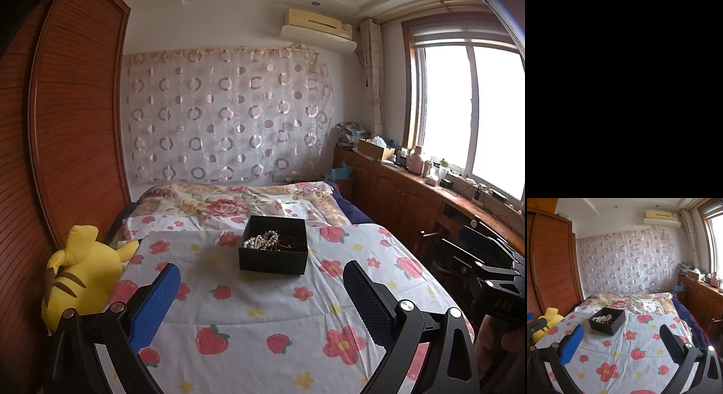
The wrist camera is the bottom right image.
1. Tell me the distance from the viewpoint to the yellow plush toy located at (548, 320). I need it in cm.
57.6 cm
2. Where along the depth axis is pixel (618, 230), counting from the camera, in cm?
179.1 cm
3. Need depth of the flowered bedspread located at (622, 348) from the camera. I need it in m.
0.288 m
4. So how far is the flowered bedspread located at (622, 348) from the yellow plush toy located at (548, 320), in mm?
709 mm
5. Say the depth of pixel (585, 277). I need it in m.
2.235 m
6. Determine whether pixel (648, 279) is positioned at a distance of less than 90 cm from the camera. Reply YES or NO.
NO
